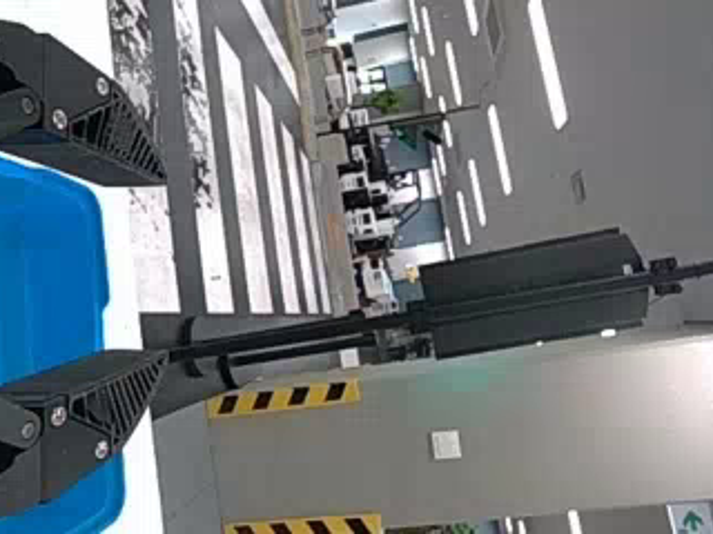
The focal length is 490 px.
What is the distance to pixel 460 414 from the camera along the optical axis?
230.8 cm

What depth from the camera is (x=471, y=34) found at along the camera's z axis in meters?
7.299

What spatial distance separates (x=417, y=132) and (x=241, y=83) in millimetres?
4096

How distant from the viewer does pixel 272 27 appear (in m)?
5.865

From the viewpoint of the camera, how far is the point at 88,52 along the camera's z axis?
64.1 centimetres

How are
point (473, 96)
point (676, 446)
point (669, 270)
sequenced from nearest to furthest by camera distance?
point (669, 270)
point (676, 446)
point (473, 96)

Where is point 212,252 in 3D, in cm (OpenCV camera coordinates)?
(-88.0, -8.8, 290.3)

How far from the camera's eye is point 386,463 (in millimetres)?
2324

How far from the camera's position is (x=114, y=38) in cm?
214.4

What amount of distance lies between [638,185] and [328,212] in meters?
4.858

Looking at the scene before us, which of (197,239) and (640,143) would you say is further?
(640,143)

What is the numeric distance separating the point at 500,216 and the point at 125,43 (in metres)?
6.500

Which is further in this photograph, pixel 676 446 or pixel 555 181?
pixel 555 181

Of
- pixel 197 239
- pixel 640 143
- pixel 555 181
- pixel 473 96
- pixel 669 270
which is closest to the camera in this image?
pixel 669 270

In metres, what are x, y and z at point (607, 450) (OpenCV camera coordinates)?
(1.113, 0.822, 2.223)

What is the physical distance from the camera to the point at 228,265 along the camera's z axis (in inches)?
123.08

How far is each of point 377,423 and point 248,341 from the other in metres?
0.960

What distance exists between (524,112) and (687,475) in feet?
14.486

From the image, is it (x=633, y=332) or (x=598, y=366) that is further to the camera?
(x=633, y=332)

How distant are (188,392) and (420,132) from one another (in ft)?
20.690

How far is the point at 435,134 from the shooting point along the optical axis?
716.1cm

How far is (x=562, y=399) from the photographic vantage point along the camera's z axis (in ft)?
7.421

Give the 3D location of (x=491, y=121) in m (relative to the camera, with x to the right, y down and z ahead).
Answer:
(1.911, -2.091, 7.029)
